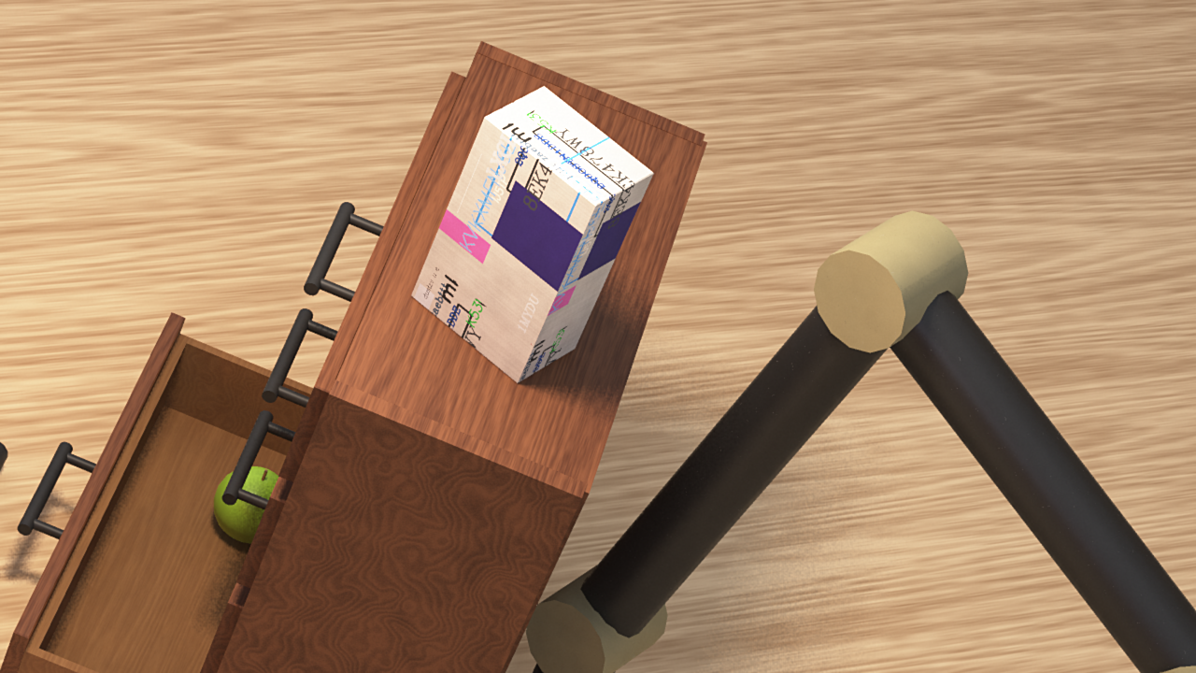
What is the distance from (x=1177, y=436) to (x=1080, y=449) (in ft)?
0.373

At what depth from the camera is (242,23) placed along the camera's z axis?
3.712m

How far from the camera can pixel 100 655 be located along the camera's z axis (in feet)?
10.022

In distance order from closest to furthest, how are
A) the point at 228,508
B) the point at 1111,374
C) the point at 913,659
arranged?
1. the point at 228,508
2. the point at 913,659
3. the point at 1111,374

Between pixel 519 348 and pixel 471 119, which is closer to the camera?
pixel 519 348

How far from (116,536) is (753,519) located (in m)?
0.578

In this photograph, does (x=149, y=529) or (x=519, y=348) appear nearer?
(x=519, y=348)

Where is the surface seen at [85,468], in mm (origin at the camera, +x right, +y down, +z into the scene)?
(-389, 100, 3133)

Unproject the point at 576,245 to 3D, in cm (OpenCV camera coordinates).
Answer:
(-1.4, -6.0, 269.9)

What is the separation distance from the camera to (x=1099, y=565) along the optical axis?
9.106 feet

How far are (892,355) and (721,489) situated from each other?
0.802 m

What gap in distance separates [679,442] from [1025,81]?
2.496ft

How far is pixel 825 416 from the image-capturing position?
2.845 metres

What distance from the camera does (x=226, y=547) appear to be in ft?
10.445

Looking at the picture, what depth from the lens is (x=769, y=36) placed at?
397.7cm

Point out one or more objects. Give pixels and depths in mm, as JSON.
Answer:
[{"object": "box", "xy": [531, 233], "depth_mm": 2719}]

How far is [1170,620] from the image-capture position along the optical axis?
9.133 ft

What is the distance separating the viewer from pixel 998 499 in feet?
11.721
